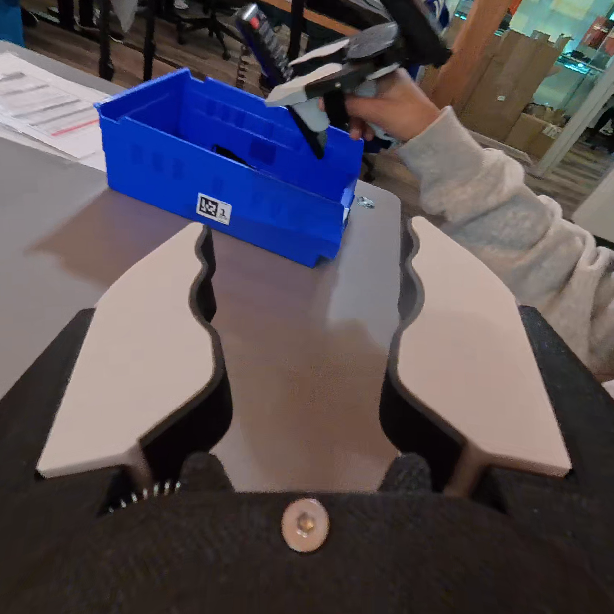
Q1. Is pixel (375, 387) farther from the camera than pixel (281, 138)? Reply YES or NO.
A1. NO.

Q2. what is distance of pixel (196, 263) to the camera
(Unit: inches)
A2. 4.1

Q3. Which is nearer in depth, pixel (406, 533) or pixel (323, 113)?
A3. pixel (406, 533)

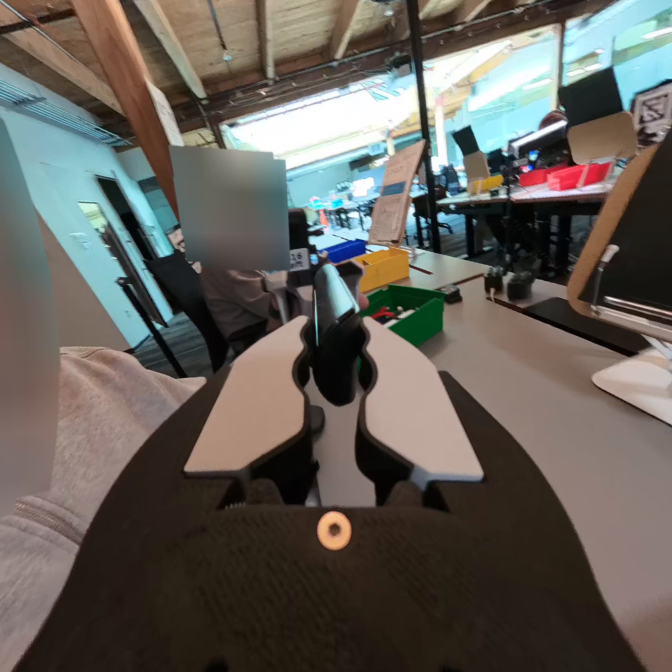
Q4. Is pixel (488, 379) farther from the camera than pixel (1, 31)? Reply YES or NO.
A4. NO.

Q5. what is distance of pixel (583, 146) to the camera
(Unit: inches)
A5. 64.5

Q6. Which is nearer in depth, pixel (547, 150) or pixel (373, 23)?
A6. pixel (547, 150)

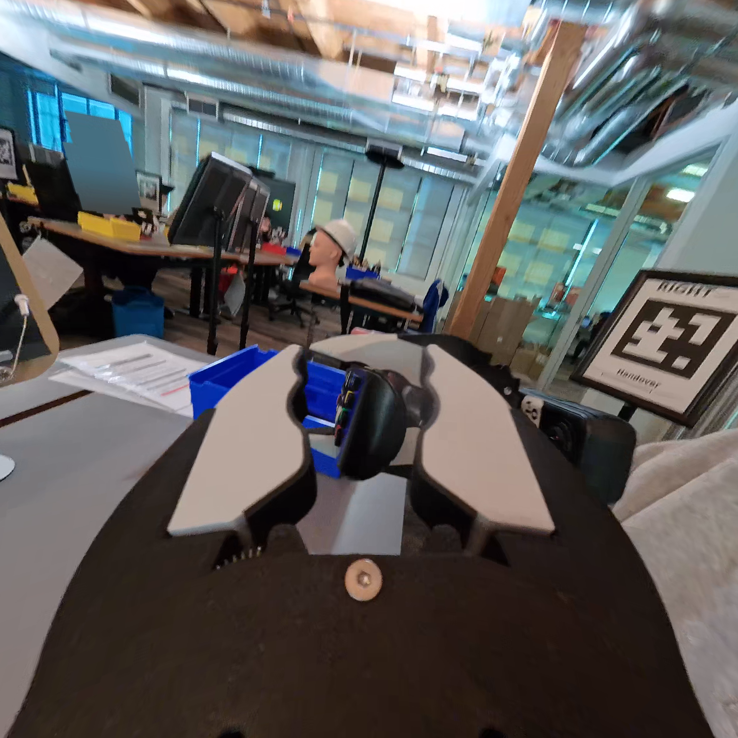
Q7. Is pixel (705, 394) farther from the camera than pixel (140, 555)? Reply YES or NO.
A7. YES.

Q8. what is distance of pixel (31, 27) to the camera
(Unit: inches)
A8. 176.6

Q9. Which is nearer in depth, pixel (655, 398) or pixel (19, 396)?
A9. pixel (19, 396)

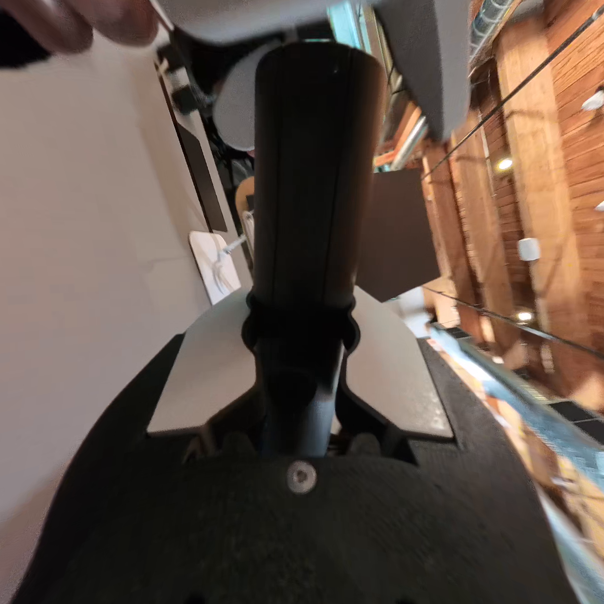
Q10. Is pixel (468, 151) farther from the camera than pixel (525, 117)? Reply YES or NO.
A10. YES.

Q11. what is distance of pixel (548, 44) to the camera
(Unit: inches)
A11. 97.6

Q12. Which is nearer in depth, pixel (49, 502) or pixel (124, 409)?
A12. pixel (124, 409)

